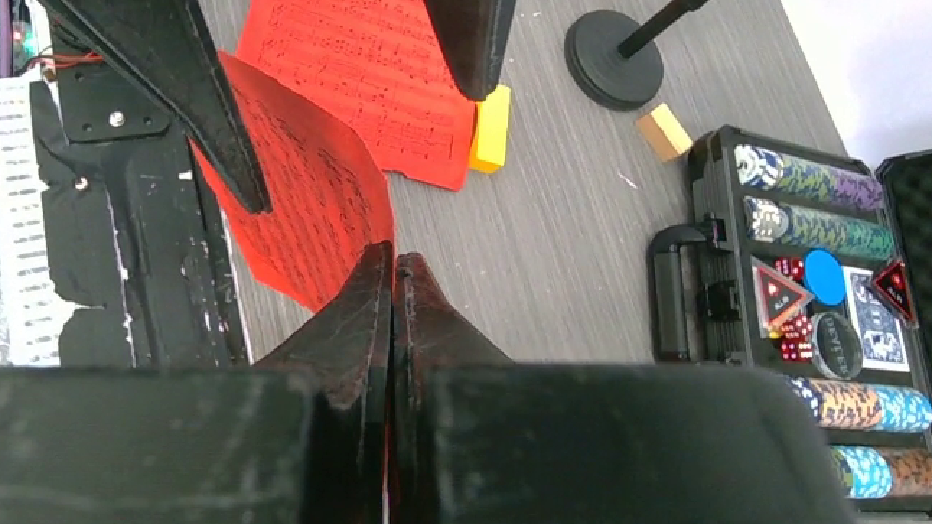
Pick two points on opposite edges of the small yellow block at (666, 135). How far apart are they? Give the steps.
Actual span: about 4.8 cm
Edges: (650, 113), (679, 154)
Span in the image = sqrt((679 - 650)^2 + (154 - 113)^2) = 50 px
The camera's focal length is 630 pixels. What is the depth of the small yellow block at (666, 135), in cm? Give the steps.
Distance from the camera = focal length * actual span / span in the image = 630 * 4.8 / 50 = 60.5 cm
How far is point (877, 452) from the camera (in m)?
0.517
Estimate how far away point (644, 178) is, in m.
0.605
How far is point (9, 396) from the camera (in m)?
0.033
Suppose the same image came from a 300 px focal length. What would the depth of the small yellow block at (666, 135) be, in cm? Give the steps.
Distance from the camera = focal length * actual span / span in the image = 300 * 4.8 / 50 = 28.8 cm
